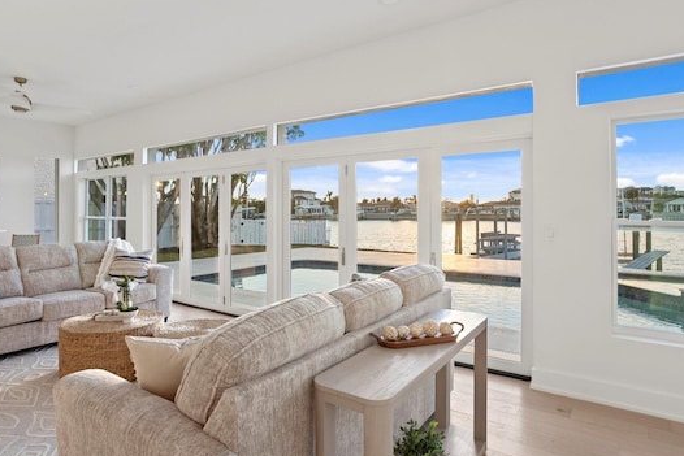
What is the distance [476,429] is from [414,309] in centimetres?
80

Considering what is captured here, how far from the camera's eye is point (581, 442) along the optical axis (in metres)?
2.66

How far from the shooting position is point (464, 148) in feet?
12.4

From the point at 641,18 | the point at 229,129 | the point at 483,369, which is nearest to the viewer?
the point at 483,369

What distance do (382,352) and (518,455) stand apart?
4.13 feet

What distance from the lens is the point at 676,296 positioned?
10.2 feet

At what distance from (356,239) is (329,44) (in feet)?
6.40

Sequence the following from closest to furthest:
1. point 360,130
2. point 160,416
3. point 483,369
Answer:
point 160,416, point 483,369, point 360,130

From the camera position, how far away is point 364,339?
1.91 m

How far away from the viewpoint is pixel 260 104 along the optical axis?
493cm

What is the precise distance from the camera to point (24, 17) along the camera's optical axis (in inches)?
132

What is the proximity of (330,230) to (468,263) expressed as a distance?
149 cm

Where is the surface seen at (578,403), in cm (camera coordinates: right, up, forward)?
(163, -122, 318)

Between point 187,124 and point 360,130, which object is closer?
point 360,130

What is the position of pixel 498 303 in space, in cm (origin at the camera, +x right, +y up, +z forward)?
(131, -63, 376)

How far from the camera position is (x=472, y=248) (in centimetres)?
385

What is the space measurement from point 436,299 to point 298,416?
1.37m

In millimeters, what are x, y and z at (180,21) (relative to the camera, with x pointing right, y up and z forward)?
(-1368, 1746, 3499)

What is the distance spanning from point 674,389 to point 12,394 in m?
4.53

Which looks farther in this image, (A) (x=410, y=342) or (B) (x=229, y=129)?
(B) (x=229, y=129)

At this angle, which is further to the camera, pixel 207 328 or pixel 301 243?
pixel 301 243

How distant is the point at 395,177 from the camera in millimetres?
4185

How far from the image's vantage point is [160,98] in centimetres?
585
